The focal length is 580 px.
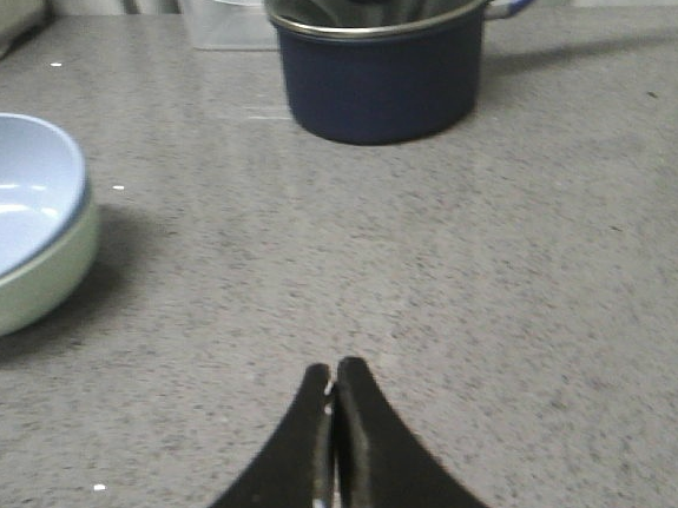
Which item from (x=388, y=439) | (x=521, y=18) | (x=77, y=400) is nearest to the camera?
(x=388, y=439)

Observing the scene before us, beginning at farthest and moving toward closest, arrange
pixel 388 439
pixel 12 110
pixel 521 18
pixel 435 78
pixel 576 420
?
pixel 521 18 → pixel 12 110 → pixel 435 78 → pixel 576 420 → pixel 388 439

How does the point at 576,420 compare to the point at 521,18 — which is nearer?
the point at 576,420

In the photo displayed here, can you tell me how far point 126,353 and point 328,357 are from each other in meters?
0.108

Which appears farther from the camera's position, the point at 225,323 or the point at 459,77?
the point at 459,77

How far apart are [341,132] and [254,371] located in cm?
21.4

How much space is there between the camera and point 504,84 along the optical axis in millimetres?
493

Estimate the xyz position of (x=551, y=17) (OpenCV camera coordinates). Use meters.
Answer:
(0.213, -0.238, 0.587)

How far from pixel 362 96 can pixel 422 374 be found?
21.3 centimetres

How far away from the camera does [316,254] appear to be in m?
0.353

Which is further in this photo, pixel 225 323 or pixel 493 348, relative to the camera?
pixel 225 323

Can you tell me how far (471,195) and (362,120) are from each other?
0.099 m

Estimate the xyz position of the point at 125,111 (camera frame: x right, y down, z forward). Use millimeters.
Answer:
(-191, -128, 518)

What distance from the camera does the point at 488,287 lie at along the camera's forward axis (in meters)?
0.321

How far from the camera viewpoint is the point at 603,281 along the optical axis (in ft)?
1.040

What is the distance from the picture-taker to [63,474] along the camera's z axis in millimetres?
260

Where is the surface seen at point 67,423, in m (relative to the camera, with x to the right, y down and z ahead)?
(-0.130, 0.081, 0.279)

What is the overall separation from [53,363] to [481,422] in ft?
0.722

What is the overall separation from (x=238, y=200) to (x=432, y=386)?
196 millimetres

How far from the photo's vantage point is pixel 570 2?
1.986 ft

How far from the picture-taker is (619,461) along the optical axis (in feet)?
0.798

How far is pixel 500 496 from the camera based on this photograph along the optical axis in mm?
236

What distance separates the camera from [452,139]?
435 millimetres
